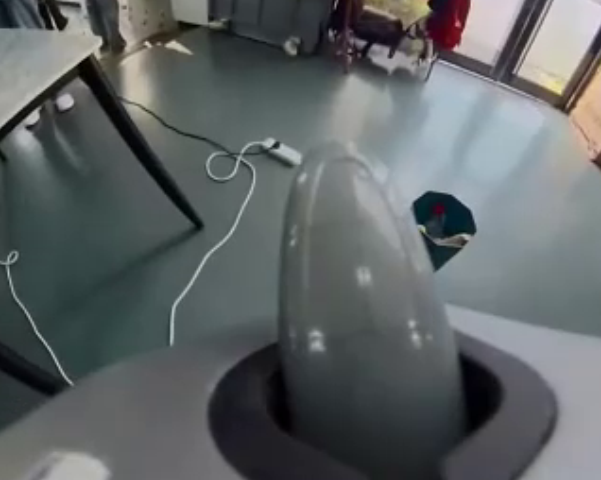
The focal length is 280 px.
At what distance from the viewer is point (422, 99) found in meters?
1.70

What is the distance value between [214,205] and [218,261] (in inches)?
9.75

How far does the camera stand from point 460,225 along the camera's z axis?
86.7 cm

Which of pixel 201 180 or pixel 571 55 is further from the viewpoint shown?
pixel 571 55

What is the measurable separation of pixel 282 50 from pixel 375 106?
3.276 ft

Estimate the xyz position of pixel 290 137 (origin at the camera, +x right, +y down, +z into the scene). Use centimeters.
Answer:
(-6.4, -51.0, 137.5)

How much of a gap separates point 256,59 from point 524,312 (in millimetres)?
2229

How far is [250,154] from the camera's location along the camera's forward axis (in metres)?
1.29

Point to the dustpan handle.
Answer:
(360,305)

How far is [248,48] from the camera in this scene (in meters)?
1.94

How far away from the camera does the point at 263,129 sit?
1394mm

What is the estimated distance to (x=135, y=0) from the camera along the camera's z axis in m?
2.18

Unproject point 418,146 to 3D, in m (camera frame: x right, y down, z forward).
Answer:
(0.645, -0.500, 1.408)

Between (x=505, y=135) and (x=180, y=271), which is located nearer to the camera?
(x=180, y=271)

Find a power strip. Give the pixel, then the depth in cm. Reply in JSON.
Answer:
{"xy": [278, 154], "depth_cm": 127.0}

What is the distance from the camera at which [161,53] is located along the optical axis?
1.81m

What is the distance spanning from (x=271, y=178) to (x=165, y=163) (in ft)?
1.59

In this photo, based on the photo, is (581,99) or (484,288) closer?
(484,288)

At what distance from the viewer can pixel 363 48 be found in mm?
1925
